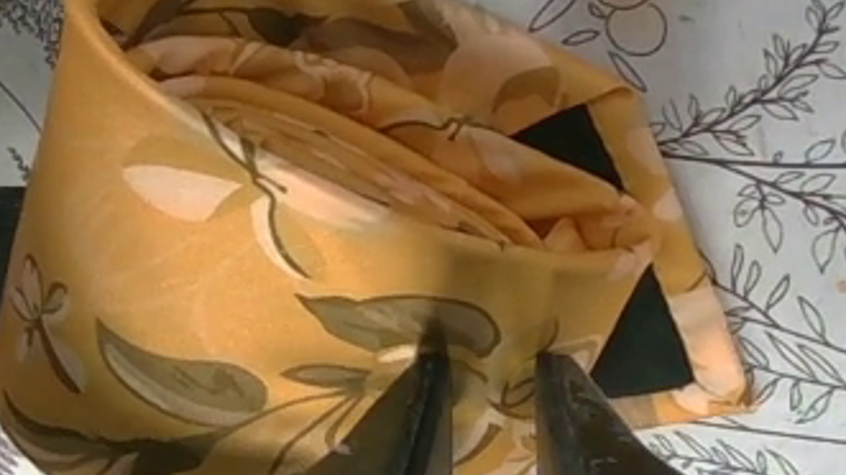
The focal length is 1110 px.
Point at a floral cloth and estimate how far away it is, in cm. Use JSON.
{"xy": [302, 213], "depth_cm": 12.3}
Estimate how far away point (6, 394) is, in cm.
14.7
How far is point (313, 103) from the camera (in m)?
0.135
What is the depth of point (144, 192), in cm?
12.7
